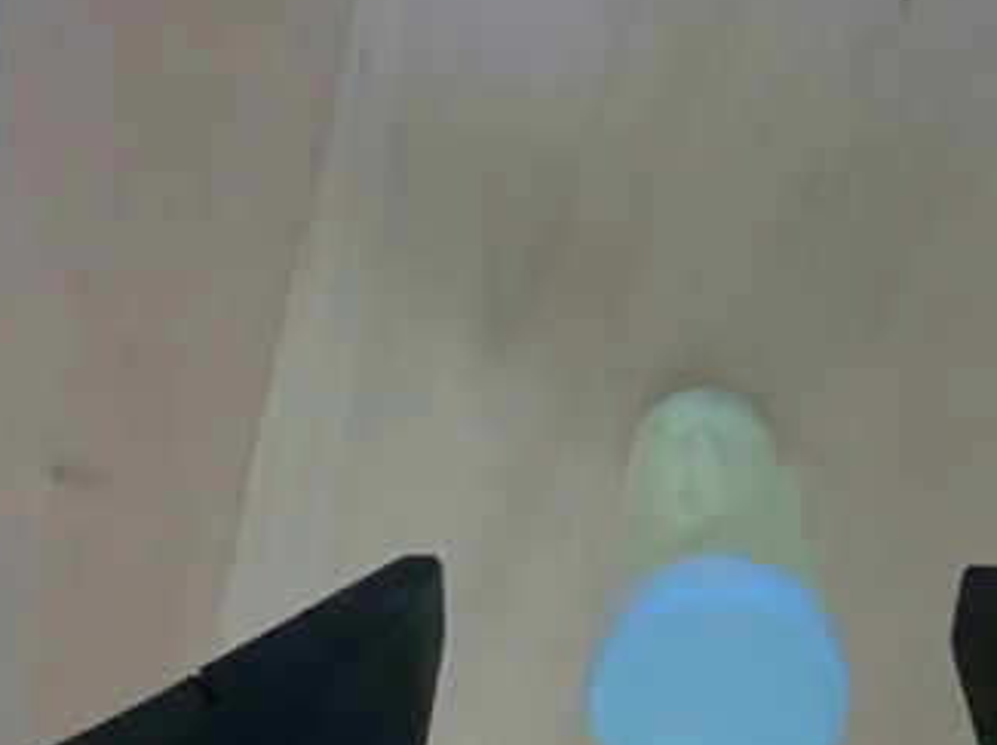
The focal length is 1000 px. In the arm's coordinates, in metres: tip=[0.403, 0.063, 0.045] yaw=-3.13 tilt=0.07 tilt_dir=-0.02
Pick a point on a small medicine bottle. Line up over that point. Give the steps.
Small medicine bottle: pixel (719, 614)
Where the gripper would land: (705, 610)
Gap right in the image ≈ 0.001 m
Gap up in the image ≈ 0.006 m
Image right, in the arm's axes = (cos(yaw), sin(yaw)) = (cos(-3.13), sin(-3.13)) = (-1.000, -0.012)
Image up, in the arm's axes = (-sin(yaw), cos(yaw)) = (0.012, -1.000)
Move = gap right · image right + gap up · image up = 0.001 · (-1.000, -0.012) + 0.006 · (0.012, -1.000) = (-0.001, -0.006) m
New position = tip + move = (0.403, 0.063) + (-0.001, -0.006) = (0.402, 0.057) m
Distance to move = √((-0.001)² + (-0.006)²) = 0.006 m
Lined up before moving (within 0.02 m)? 0.006 < 0.02, so yes
